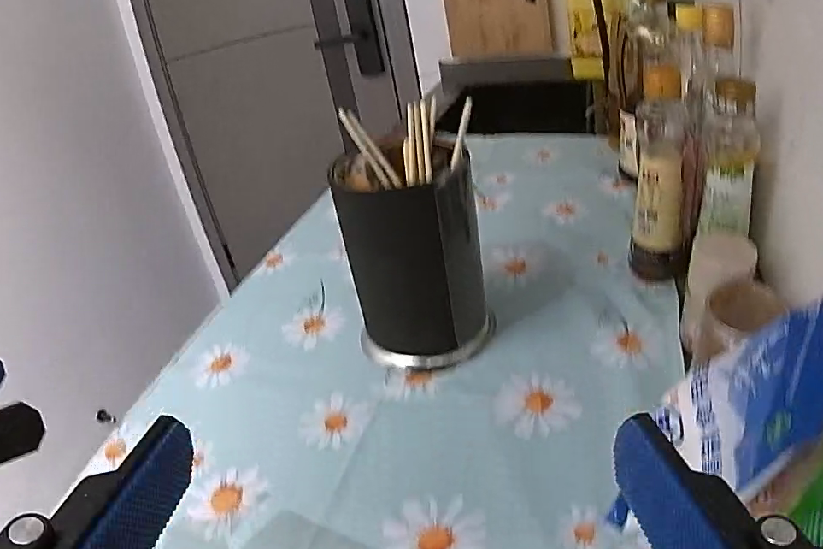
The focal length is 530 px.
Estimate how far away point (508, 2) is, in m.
1.124
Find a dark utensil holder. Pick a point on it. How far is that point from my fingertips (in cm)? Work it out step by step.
Where the fingertips would meet: at (405, 421), depth ≈ 12.9 cm
Dark utensil holder: at (413, 244), depth ≈ 37.0 cm
Forward = object depth − fingertip depth = 37.0 − 12.9 = 24.1 cm
Right of the fingertips ≈ 0.8 cm
Down from the fingertips ≈ -5.9 cm
Straight-line distance = √(forward² + right² + down²) = √(24.1² + 0.8² + (-5.9)²) = 24.8 cm
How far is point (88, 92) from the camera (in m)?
1.412
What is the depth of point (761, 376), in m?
0.234
